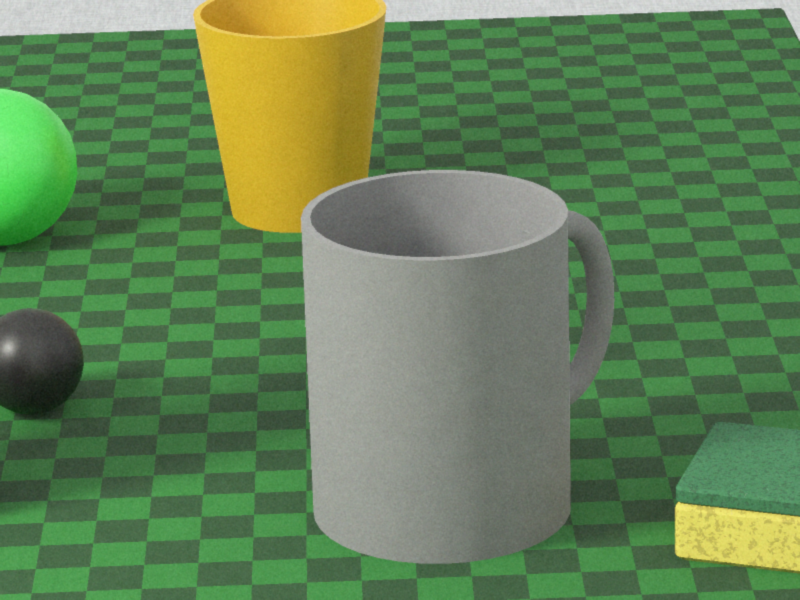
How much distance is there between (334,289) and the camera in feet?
3.464

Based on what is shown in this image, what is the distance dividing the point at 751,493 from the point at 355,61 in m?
0.367

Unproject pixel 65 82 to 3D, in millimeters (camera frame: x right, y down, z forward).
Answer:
(-166, -108, 1595)

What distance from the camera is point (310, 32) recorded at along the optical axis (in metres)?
1.416

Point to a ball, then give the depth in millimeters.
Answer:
(37, 361), 1181 millimeters

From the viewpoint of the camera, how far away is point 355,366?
1.060 m

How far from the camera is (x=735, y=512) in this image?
1.059 metres

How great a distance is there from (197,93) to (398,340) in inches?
21.45

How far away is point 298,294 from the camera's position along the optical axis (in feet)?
4.307

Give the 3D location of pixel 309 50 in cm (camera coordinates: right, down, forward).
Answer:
(-3.8, -10.4, 134.1)

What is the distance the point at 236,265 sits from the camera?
4.417 feet

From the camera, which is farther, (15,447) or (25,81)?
(25,81)

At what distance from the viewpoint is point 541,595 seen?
1.051 metres

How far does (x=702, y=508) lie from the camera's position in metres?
1.063

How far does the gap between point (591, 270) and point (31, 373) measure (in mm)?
212

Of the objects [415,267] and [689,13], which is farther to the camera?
[689,13]

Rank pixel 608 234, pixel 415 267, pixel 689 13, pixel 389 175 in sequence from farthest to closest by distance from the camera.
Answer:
pixel 689 13
pixel 608 234
pixel 389 175
pixel 415 267

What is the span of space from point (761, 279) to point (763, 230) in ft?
0.192
